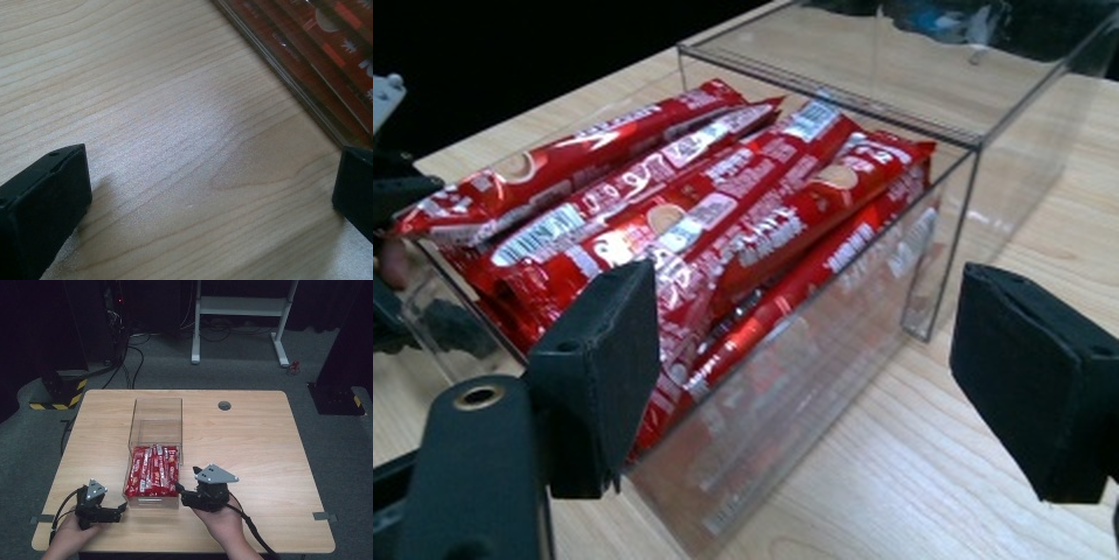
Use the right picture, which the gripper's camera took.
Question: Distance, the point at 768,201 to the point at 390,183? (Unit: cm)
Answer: 22.3 centimeters

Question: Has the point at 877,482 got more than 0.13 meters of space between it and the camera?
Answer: yep

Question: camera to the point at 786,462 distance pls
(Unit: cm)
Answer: 19.7 centimeters

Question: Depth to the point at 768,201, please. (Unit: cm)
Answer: 16.9 centimeters

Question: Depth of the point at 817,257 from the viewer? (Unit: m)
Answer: 0.154 meters

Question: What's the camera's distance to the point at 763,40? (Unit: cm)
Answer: 28.0 centimeters

